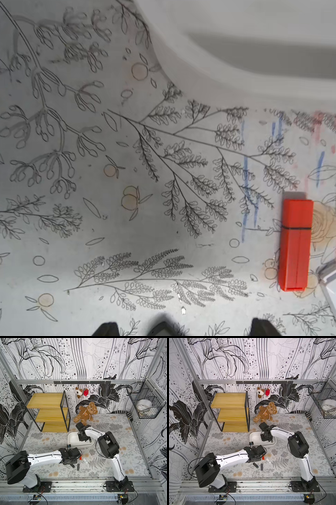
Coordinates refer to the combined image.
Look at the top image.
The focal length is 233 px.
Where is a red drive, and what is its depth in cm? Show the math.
Pixel: (295, 240)
Edge pixels: (279, 241), (311, 243)
Apparent size = √((311 − 279)² + (243 − 241)²) = 32 px
Physical size ≈ 1.9 cm
Depth = focal length × physical size ÷ apparent size = 233 × 1.9 ÷ 32 = 13.8 cm
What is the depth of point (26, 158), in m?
0.128
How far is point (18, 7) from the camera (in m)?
0.120
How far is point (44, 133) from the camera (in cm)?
12.7
